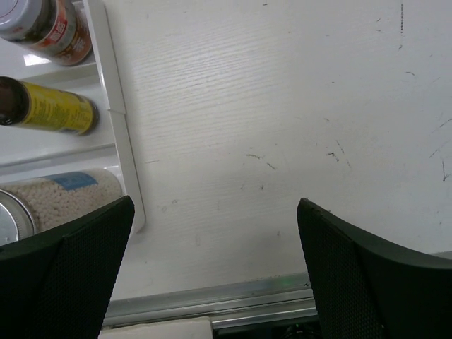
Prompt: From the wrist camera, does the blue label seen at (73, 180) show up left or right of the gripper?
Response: left

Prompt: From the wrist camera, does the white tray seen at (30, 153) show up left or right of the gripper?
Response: left

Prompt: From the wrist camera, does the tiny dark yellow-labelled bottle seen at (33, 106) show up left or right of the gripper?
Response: left

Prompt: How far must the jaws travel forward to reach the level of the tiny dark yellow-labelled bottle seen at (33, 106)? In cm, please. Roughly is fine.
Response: 9cm

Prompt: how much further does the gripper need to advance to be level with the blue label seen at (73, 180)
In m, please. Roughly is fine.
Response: 0.07m

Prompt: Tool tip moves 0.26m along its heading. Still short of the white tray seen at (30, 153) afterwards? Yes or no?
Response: no

